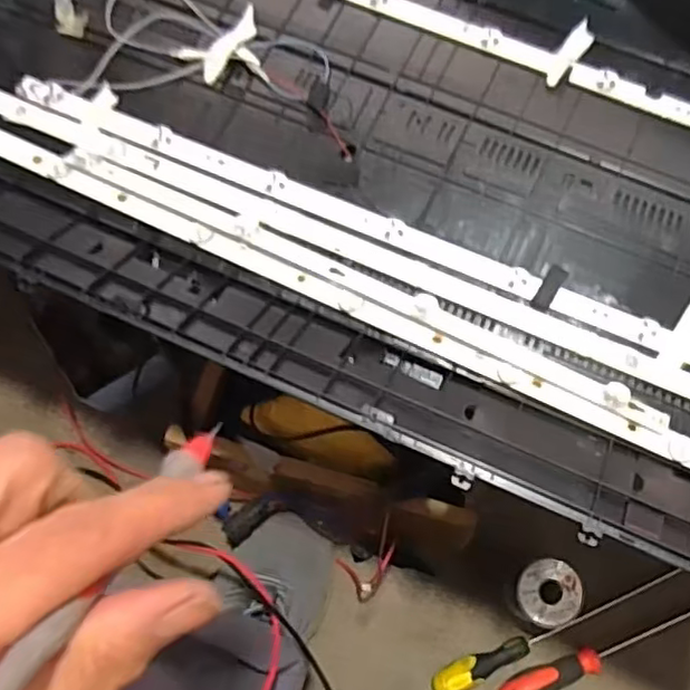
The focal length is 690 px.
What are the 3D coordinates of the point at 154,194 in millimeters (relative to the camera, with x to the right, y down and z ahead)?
(-120, -97, 481)

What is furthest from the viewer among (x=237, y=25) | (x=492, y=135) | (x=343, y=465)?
(x=343, y=465)

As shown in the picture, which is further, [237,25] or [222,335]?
[237,25]

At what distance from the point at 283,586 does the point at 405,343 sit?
292 mm

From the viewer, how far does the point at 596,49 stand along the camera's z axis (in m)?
0.470

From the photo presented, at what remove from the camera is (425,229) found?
1.471 ft

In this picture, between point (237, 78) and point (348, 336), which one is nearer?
point (348, 336)

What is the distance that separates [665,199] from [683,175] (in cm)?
2.2

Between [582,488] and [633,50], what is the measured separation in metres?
0.307

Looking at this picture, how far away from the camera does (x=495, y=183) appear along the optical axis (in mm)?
454

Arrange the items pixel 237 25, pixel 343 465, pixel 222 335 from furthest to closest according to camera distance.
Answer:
pixel 343 465
pixel 237 25
pixel 222 335

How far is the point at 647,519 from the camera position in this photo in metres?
0.352

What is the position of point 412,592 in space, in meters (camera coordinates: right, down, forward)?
(0.072, 0.247, 0.675)

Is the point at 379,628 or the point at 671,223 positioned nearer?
the point at 671,223

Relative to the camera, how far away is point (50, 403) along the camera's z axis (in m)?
0.753

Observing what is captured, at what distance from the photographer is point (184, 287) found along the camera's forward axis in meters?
0.444

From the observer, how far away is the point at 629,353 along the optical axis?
0.403 metres

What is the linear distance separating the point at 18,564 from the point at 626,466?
1.031 ft

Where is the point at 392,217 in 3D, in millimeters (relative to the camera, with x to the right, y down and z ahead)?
(34, -82, 452)

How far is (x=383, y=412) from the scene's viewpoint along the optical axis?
1.270ft

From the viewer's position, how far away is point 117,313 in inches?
16.41

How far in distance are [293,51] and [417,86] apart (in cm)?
9.1

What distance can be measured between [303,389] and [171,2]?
31.3 centimetres
